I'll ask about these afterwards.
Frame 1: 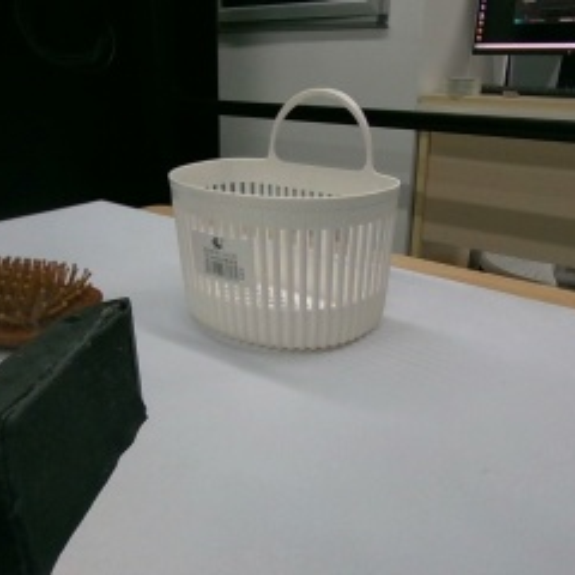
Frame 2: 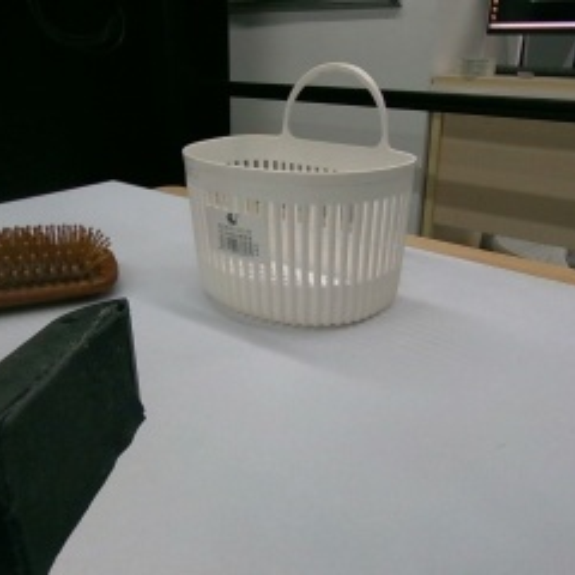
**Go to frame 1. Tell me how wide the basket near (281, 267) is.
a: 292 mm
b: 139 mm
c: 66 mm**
b

